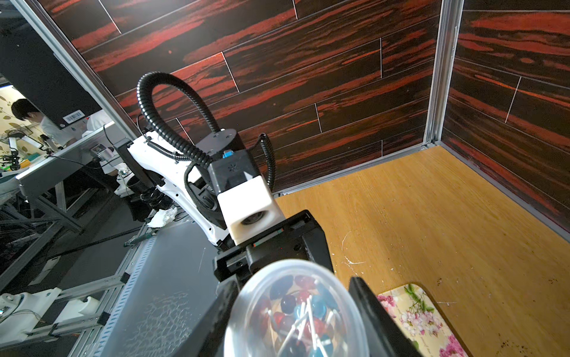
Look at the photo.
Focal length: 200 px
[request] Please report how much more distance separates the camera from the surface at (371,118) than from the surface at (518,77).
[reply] 289mm
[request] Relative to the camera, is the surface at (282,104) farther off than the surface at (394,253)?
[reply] yep
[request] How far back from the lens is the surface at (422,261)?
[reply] 475mm
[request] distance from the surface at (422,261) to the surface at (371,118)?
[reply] 466mm
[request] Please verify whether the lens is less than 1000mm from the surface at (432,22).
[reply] yep
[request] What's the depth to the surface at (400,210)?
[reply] 592mm
